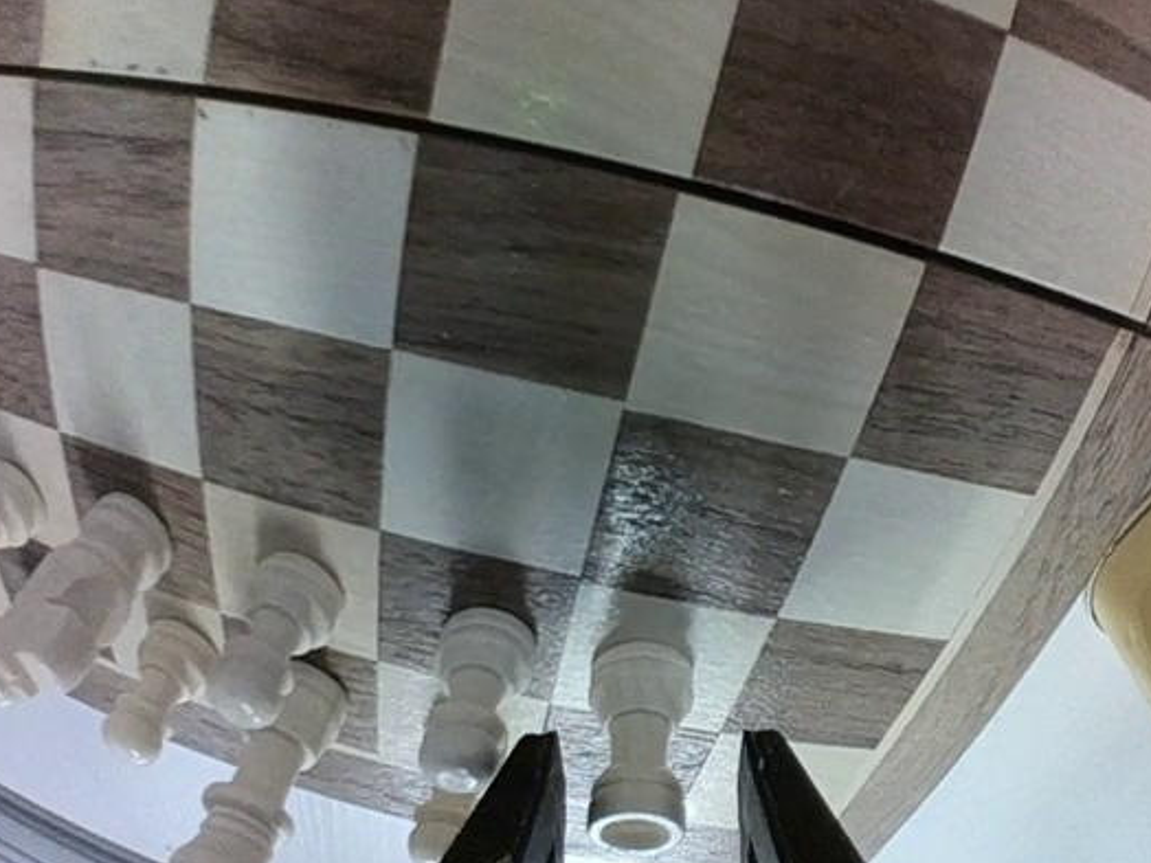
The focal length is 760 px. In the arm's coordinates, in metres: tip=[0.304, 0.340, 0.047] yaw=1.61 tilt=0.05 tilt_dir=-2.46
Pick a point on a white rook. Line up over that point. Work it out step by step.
White rook: pixel (635, 701)
Where the gripper would land: (651, 765)
Gap right in the image ~ -0.002 m
Gap up in the image ~ -0.001 m
Image right, in the arm's axes = (cos(yaw), sin(yaw)) = (cos(1.61), sin(1.61)) = (-0.039, 0.999)
Image up, in the arm's axes = (-sin(yaw), cos(yaw)) = (-0.999, -0.039)
Move = gap right * image right + gap up * image up = -0.002 * (-0.039, 0.999) + (-0.001) * (-0.999, -0.039) = (0.001, -0.002) m
Goal = tip + move = (0.304, 0.340) + (0.001, -0.002) = (0.305, 0.338) m
Length of the move = sqrt(0.001**2 + (-0.002)**2) = 0.002 m
Lined up to begin with (within 0.02 m)? 0.002 < 0.02, so yes
